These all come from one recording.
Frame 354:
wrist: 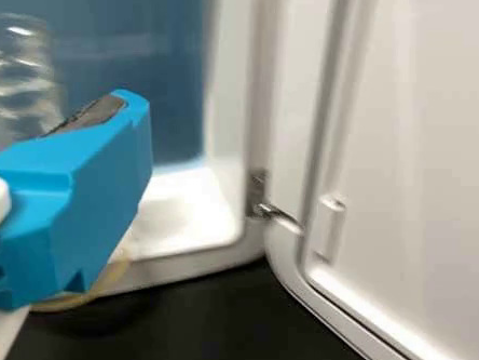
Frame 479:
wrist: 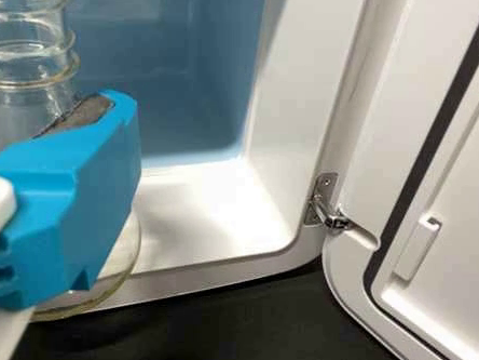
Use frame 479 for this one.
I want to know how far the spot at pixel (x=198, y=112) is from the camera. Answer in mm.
345

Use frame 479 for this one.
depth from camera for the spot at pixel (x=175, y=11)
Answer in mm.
354

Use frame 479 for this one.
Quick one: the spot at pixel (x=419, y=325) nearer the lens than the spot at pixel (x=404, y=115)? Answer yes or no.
No

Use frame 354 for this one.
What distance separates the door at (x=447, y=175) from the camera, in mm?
182

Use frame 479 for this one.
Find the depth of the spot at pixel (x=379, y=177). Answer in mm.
210

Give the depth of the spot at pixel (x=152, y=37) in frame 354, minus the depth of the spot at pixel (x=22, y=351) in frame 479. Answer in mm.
178

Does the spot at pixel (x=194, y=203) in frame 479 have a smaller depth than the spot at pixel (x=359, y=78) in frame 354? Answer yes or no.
No

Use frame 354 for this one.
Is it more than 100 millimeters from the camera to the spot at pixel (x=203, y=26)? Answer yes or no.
Yes

